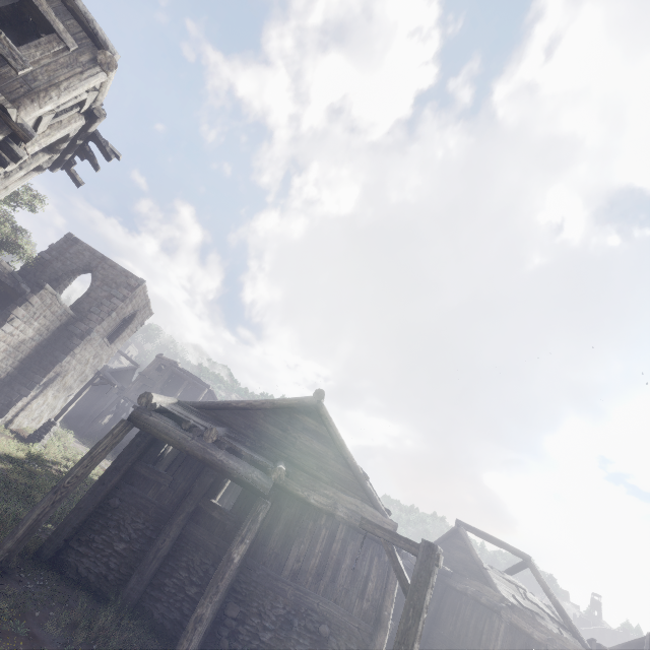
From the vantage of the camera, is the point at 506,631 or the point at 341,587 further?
the point at 506,631

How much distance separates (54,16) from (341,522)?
14833mm

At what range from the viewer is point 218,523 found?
404 inches

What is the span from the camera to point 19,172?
9523mm

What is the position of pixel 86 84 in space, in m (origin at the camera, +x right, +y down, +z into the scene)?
(-5.25, -5.29, 7.16)

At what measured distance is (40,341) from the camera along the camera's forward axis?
19047 mm

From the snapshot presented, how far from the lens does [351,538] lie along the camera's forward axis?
35.3ft

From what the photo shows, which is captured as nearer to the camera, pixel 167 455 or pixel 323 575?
pixel 323 575

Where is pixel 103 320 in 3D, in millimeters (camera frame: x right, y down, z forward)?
(-14659, -302, 21469)

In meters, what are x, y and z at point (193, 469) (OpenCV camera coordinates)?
(-4.39, 4.83, 10.84)

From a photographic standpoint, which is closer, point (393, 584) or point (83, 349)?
point (393, 584)

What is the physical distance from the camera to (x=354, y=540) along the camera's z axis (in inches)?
424

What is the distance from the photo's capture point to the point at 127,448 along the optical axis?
10.6m

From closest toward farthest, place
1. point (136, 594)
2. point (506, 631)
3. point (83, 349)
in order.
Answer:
1. point (136, 594)
2. point (506, 631)
3. point (83, 349)

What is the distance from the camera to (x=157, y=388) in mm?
35688

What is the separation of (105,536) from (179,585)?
262 centimetres

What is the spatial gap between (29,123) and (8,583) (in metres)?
10.3

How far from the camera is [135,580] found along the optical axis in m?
8.98

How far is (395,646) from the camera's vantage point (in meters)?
4.89

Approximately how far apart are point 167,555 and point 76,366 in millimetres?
17757

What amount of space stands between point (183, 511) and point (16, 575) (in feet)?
12.2

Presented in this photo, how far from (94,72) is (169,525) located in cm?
1186

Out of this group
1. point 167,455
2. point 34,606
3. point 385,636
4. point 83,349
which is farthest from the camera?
point 83,349
